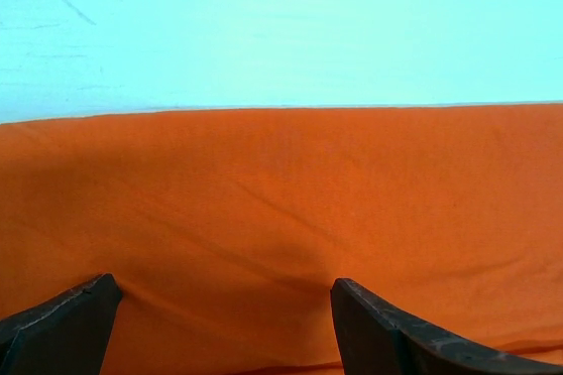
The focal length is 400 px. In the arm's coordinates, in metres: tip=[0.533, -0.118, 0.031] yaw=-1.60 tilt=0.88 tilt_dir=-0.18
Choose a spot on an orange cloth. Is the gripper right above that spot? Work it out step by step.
Orange cloth: at (226, 218)
Where the gripper would land: (218, 283)
Error right in the image ≈ 0.003 m
Error up in the image ≈ 0.026 m
Image right, in the arm's axes = (cos(yaw), sin(yaw)) = (cos(-1.60), sin(-1.60)) = (-0.029, -1.000)
Image up, in the arm's axes = (-sin(yaw), cos(yaw)) = (1.000, -0.029)
Move = error right × image right + error up × image up = 0.003 × (-0.029, -1.000) + 0.026 × (1.000, -0.029) = (0.026, -0.004) m
New position = tip + move = (0.533, -0.118) + (0.026, -0.004) = (0.559, -0.122) m
Distance to move = √(0.026² + (-0.004)²) = 0.026 m
Lined up (within 0.02 m)? 0.026 ≥ 0.02, so no
